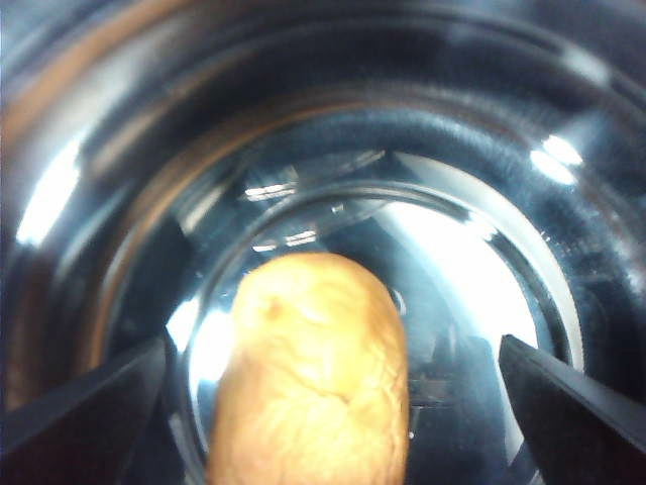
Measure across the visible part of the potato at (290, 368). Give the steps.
Real span: about 4.4 cm
Edges: (228, 368), (406, 368)
Apparent span = 406 - 228 = 178 px
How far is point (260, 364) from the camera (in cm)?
10.8
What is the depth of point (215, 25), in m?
0.10
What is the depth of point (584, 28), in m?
0.10
